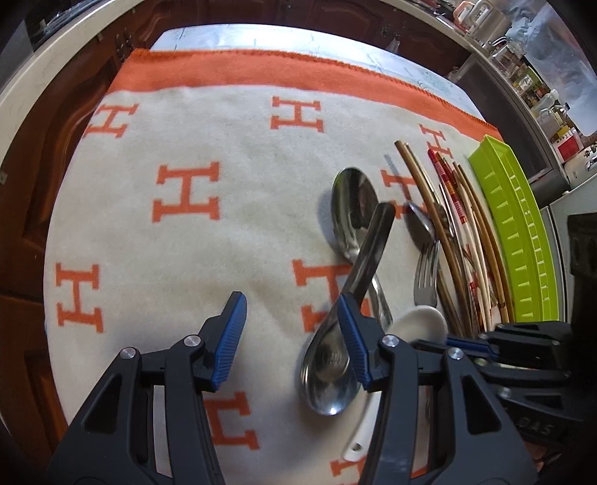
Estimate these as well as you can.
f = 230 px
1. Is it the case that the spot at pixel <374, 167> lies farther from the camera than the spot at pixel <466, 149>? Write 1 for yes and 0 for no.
0
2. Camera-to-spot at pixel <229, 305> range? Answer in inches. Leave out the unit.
4.1
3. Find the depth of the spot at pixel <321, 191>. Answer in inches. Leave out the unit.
6.1
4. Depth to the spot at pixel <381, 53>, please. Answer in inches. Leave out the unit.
11.6
